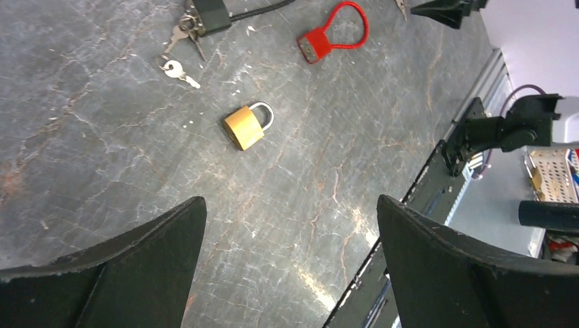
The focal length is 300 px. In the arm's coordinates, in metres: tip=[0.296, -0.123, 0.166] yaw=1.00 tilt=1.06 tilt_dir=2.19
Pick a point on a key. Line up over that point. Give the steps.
Key: pixel (179, 34)
Going straight down, the gripper lands at: (198, 193)
Gap right in the image ≈ -0.022 m
Gap up in the image ≈ 0.147 m
Image right, in the arm's axes = (cos(yaw), sin(yaw)) = (cos(1.00), sin(1.00)) = (0.540, 0.841)
Image up, in the arm's axes = (-sin(yaw), cos(yaw)) = (-0.841, 0.540)
Move = gap right × image right + gap up × image up = -0.022 × (0.540, 0.841) + 0.147 × (-0.841, 0.540) = (-0.136, 0.061) m
Goal = tip + move = (0.296, -0.123) + (-0.136, 0.061) = (0.160, -0.062) m
Length of the move = √((-0.136)² + 0.061²) = 0.149 m
Already lined up (within 0.02 m)? 0.149 ≥ 0.02, so no
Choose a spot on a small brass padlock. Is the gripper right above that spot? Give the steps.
Small brass padlock: pixel (242, 126)
Going straight down, the gripper lands at: (198, 193)
Gap right in the image ≈ 0.037 m
Gap up in the image ≈ 0.066 m
Image right, in the arm's axes = (cos(yaw), sin(yaw)) = (cos(1.00), sin(1.00)) = (0.540, 0.841)
Image up, in the arm's axes = (-sin(yaw), cos(yaw)) = (-0.841, 0.540)
Move = gap right × image right + gap up × image up = 0.037 × (0.540, 0.841) + 0.066 × (-0.841, 0.540) = (-0.036, 0.067) m
Goal = tip + move = (0.296, -0.123) + (-0.036, 0.067) = (0.260, -0.056) m
Length of the move = √((-0.036)² + 0.067²) = 0.076 m
Lined up (within 0.02 m)? 0.076 ≥ 0.02, so no
